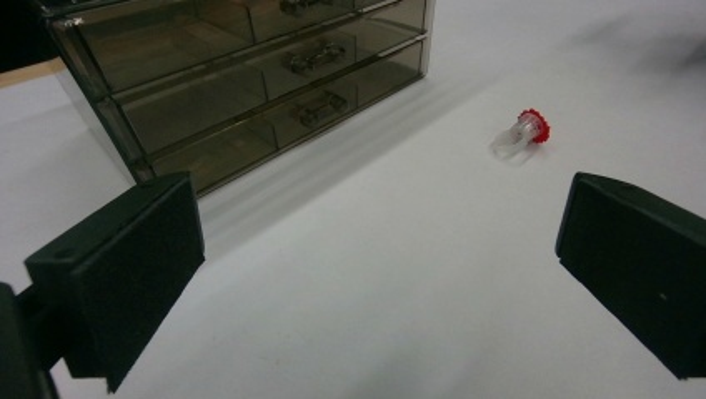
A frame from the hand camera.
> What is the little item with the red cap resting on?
A white surface
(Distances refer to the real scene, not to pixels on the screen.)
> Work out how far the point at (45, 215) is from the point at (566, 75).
Approximately 39.1 cm.
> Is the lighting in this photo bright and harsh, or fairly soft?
The lighting is fairly soft, with only faint, blurry shadows on the white surface.
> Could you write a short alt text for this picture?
A robot gripper's dark jaws frame a white surface holding a smoky see-through drawer unit and a small clear container with a red cap.
